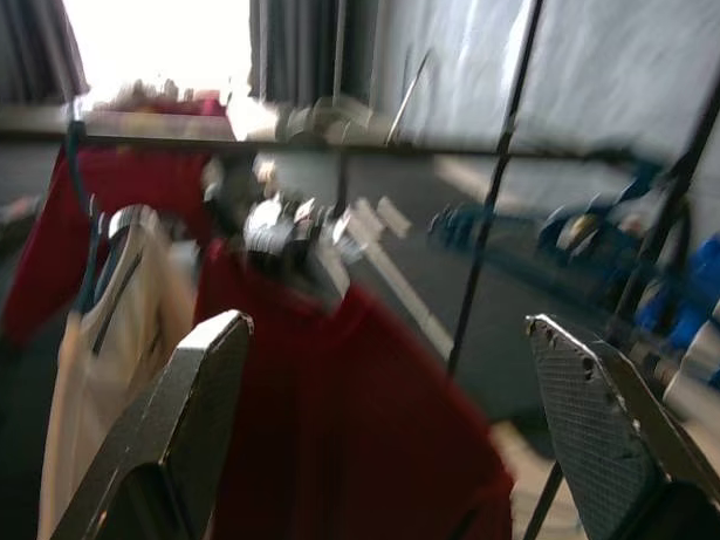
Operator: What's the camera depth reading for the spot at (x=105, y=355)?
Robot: Approximately 40.0cm.
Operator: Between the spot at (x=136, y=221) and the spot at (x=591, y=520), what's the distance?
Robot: Around 45.6cm, point to point.
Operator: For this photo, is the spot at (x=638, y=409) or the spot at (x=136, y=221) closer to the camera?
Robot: Going with the spot at (x=638, y=409).
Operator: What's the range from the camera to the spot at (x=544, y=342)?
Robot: 10.3cm, roughly.
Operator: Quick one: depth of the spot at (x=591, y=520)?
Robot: 8.0cm or so.
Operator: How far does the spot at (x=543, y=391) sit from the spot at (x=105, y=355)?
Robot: They're about 39.5cm apart.
